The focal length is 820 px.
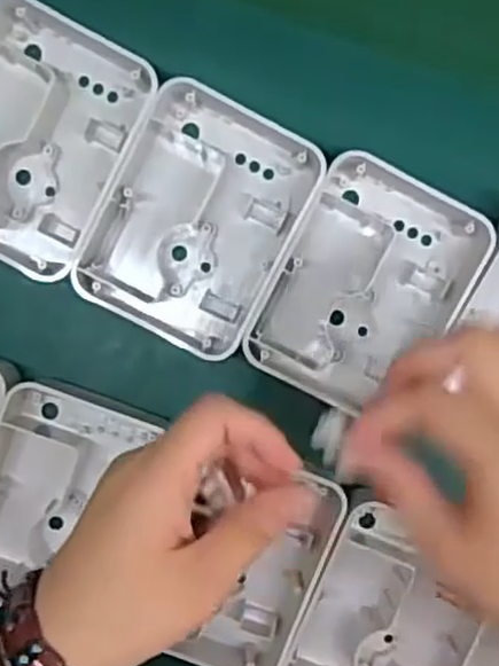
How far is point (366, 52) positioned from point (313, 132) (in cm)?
5.7

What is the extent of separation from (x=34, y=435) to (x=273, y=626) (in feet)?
0.597

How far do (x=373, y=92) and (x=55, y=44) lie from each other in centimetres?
18.6

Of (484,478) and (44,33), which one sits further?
(44,33)

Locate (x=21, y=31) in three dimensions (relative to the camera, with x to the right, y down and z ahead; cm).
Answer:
(-12.5, -16.5, 46.2)

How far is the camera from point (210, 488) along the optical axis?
0.308m

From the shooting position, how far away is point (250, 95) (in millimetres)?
494

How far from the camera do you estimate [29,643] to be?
267 mm

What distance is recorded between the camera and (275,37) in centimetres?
49.8

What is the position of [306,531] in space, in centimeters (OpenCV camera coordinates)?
(3.4, 11.9, 48.3)

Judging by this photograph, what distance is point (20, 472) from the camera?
477 millimetres

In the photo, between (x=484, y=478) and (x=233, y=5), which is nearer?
(x=484, y=478)

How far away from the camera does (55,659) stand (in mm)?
268

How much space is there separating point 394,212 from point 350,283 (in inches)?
1.86

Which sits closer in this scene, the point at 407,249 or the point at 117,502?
the point at 117,502

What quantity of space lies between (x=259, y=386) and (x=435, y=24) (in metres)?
0.238

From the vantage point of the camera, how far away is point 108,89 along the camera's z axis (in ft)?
1.535

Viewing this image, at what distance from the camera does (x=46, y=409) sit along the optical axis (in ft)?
1.578

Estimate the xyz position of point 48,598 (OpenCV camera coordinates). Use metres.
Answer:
(-0.070, 0.093, 0.280)

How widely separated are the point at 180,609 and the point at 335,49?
0.352 m

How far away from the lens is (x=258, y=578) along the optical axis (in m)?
0.489
